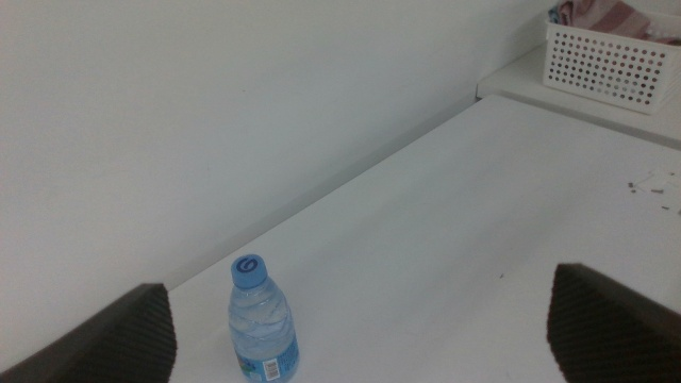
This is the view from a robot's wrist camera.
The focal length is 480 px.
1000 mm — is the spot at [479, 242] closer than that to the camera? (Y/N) Y
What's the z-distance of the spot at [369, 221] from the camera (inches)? I'd estimate 28 in.
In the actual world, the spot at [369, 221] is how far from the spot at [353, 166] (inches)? Close to 6 in.
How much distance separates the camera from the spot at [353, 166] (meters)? That's 0.85 m.
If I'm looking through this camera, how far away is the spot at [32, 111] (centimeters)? Roughly 48 cm.
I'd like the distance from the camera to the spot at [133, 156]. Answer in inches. Roughly 23 in.
